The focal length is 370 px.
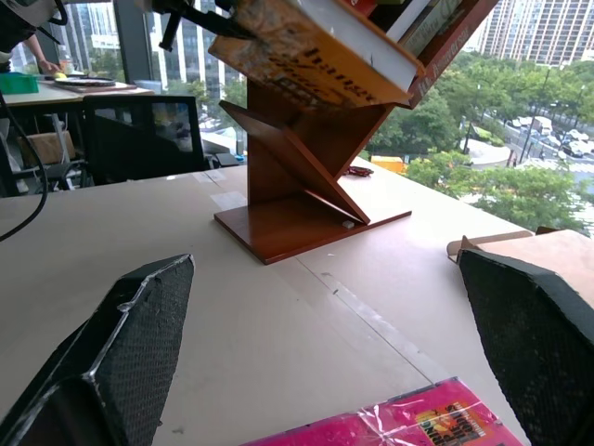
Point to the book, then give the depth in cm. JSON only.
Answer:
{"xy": [310, 50], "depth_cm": 31.5}

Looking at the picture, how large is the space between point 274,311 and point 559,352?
1.069 ft

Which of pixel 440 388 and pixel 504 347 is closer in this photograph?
pixel 504 347

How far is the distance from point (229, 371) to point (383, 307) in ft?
0.576

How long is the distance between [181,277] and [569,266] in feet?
1.499

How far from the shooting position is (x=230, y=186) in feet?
2.261

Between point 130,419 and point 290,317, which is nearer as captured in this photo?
point 130,419

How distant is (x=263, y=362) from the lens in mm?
314

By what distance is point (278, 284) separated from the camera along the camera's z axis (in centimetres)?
41.5

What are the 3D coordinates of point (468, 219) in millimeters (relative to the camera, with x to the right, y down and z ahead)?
(294, -7, 605)

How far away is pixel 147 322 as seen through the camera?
7.2 centimetres

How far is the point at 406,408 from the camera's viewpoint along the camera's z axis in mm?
252

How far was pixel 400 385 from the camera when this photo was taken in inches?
11.71

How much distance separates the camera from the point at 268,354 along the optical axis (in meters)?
0.323

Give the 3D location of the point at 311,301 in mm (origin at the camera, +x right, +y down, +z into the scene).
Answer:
(21, 83, 392)

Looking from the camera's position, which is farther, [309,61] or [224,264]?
[224,264]

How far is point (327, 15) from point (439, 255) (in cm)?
34.5

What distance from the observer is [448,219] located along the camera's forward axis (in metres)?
0.601
